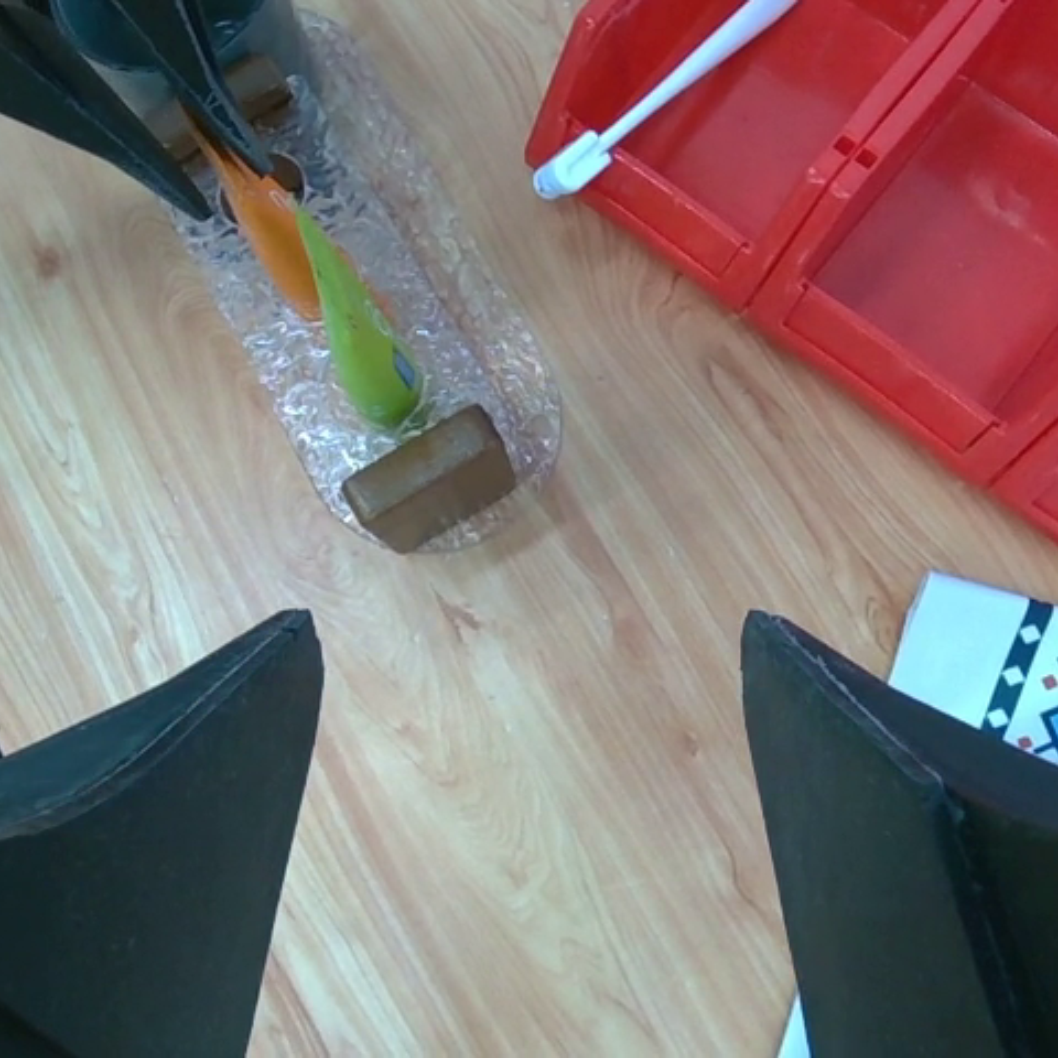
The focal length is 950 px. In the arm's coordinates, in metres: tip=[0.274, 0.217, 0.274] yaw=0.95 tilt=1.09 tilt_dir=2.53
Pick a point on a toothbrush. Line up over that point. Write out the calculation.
Toothbrush: at (585, 159)
Where the gripper would land: (535, 692)
Error right in the picture ≈ 0.023 m
Error up in the picture ≈ 0.212 m
Picture right, in the arm's axes = (cos(yaw), sin(yaw)) = (cos(0.95), sin(0.95)) = (0.582, 0.813)
Picture up, in the arm's axes = (-sin(yaw), cos(yaw)) = (-0.813, 0.582)
Move = error right × picture right + error up × picture up = 0.023 × (0.582, 0.813) + 0.212 × (-0.813, 0.582) = (-0.159, 0.142) m
Target = tip + move = (0.274, 0.217) + (-0.159, 0.142) = (0.115, 0.359) m
Length of the move = √((-0.159)² + 0.142²) = 0.213 m
Lined up before moving (within 0.02 m)? 0.213 ≥ 0.02, so no
